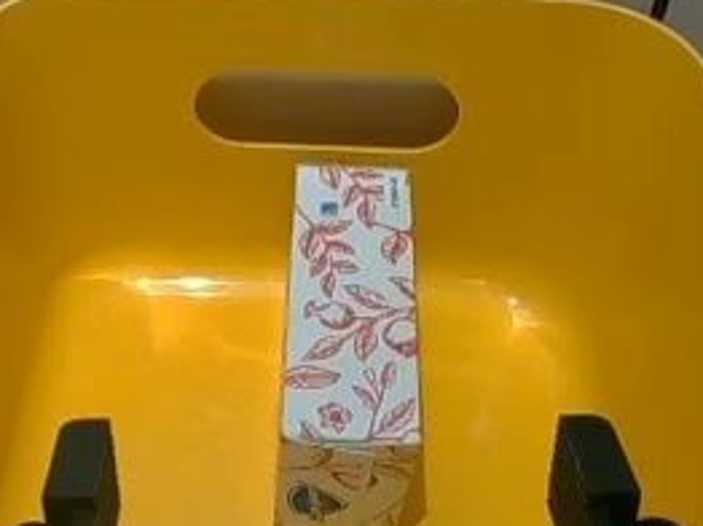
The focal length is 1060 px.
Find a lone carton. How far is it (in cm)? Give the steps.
Pixel: (352, 307)
Endpoints: (283, 358), (419, 358)
Apparent size = 419 - 283 = 136 px
Physical size: about 3.6 cm
Distance from the camera = focal length * physical size / apparent size = 1060 * 3.6 / 136 = 28.1 cm
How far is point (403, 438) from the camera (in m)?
0.26
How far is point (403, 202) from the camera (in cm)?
31.7
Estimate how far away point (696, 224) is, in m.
0.28
